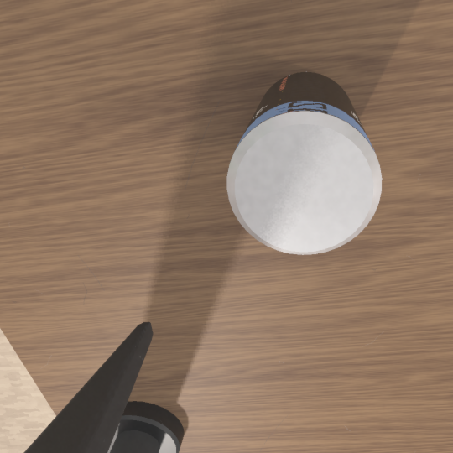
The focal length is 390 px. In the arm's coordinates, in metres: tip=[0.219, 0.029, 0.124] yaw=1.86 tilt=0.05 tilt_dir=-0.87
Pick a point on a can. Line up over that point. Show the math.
Can: at (304, 169)
Where the gripper would land: (321, 190)
Error right in the image: about -0.007 m
Error up in the image: about 0.009 m
Image right, in the arm's axes = (cos(yaw), sin(yaw)) = (cos(1.86), sin(1.86)) = (-0.285, 0.958)
Image up, in the arm's axes = (-sin(yaw), cos(yaw)) = (-0.958, -0.285)
Move = error right * image right + error up * image up = -0.007 * (-0.285, 0.958) + 0.009 * (-0.958, -0.285) = (-0.007, -0.009) m
New position = tip + move = (0.219, 0.029) + (-0.007, -0.009) = (0.212, 0.020) m
Distance to move = sqrt((-0.007)^2 + (-0.009)^2) = 0.011 m
Already lined up (within 0.02 m)? 0.011 < 0.02, so yes
